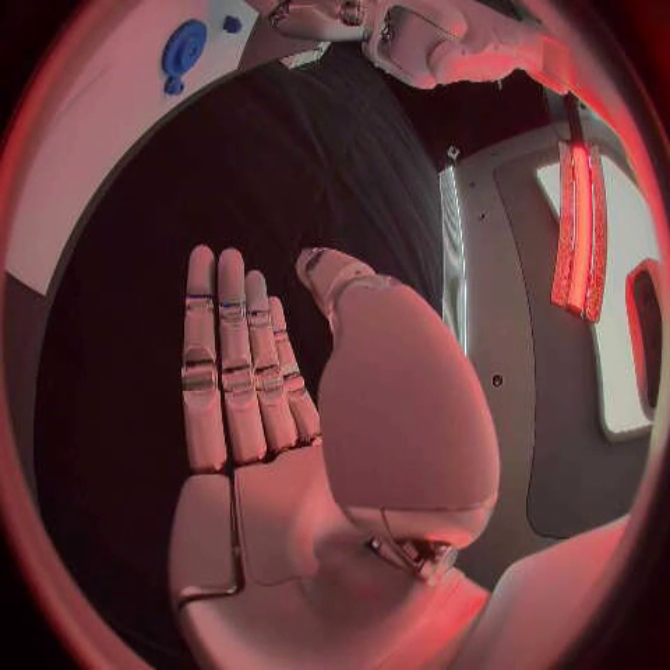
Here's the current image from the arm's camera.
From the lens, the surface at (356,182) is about 83.3 centimetres away.
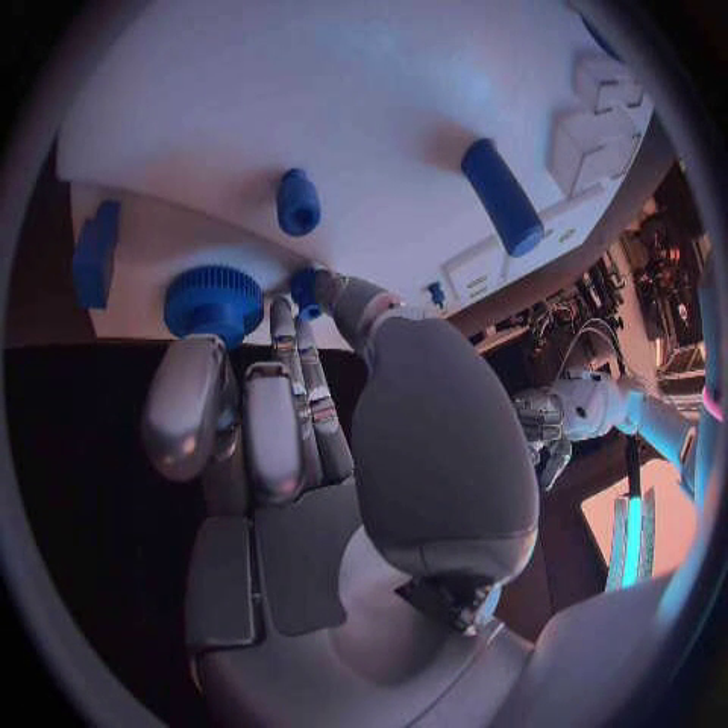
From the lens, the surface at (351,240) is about 9.6 centimetres away.
